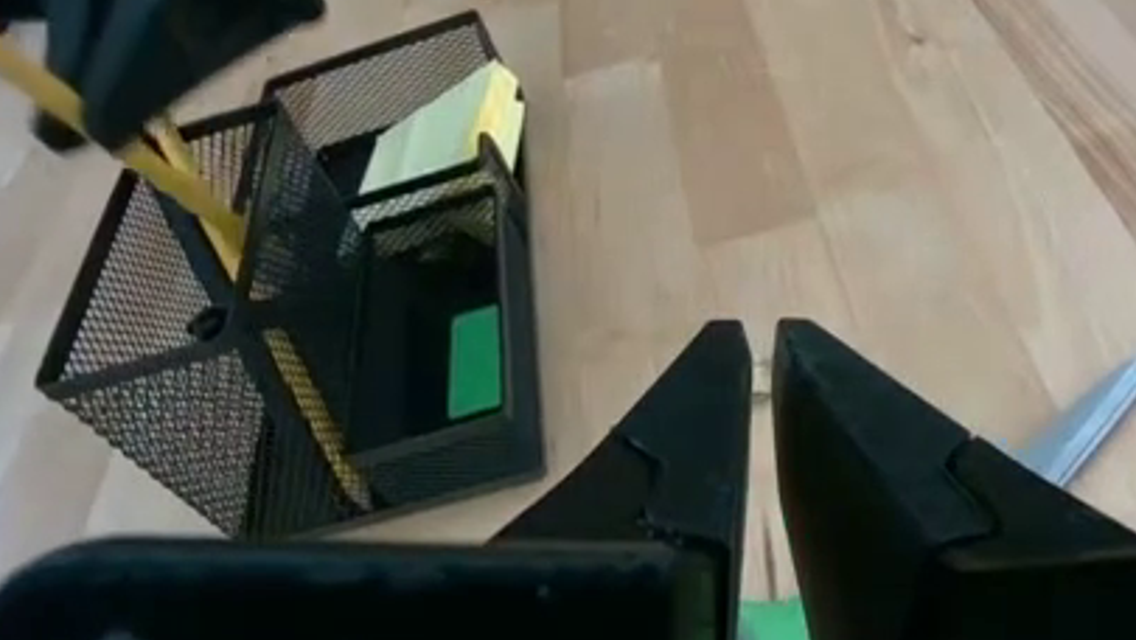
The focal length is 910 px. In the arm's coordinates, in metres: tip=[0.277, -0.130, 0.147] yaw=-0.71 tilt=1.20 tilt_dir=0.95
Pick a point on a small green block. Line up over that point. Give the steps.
Small green block: at (475, 363)
Spot straight below the gripper: below the picture
Offset right in the picture ~ -0.106 m
Offset up in the picture ~ 0.129 m
Picture right, in the arm's axes = (cos(yaw), sin(yaw)) = (cos(-0.71), sin(-0.71)) = (0.758, -0.652)
Picture up, in the arm's axes = (-sin(yaw), cos(yaw)) = (0.652, 0.758)
Move = offset right * picture right + offset up * picture up = -0.106 * (0.758, -0.652) + 0.129 * (0.652, 0.758) = (0.004, 0.167) m
New position = tip + move = (0.277, -0.130) + (0.004, 0.167) = (0.281, 0.037) m
Length of the move = sqrt(0.004**2 + 0.167**2) = 0.167 m
Lined up before the move (within 0.02 m)? 0.167 >= 0.02, so no
